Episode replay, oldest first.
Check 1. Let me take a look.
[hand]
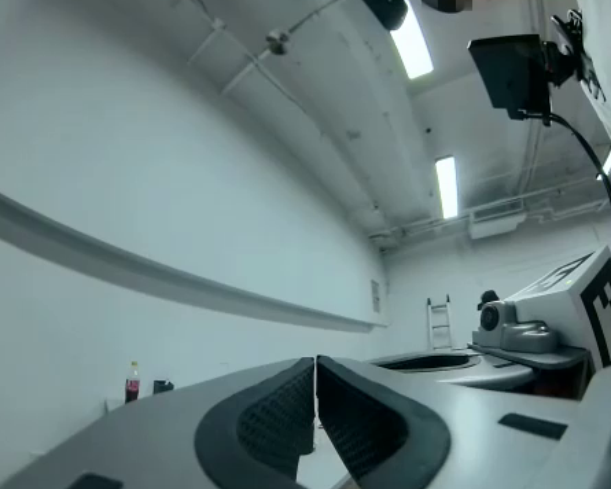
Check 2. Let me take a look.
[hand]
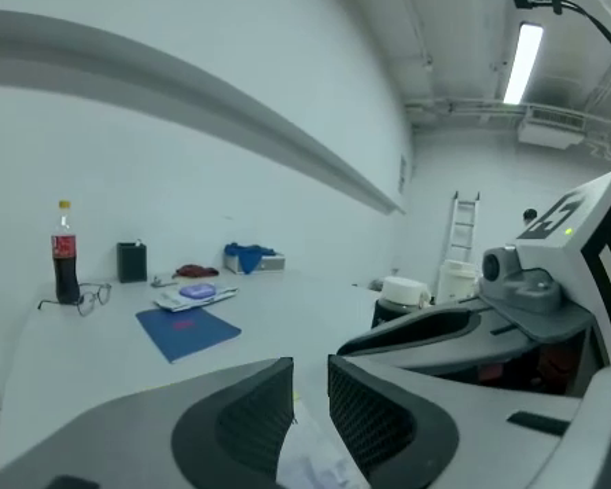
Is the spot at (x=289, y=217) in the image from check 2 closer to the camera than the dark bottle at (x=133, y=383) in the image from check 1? No
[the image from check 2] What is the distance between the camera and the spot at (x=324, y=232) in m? Approximately 1.61 metres
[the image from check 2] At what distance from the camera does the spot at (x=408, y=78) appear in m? Approximately 2.13 metres
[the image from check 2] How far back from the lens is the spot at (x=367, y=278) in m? Approximately 2.55 metres
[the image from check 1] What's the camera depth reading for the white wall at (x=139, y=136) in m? Approximately 0.97 metres
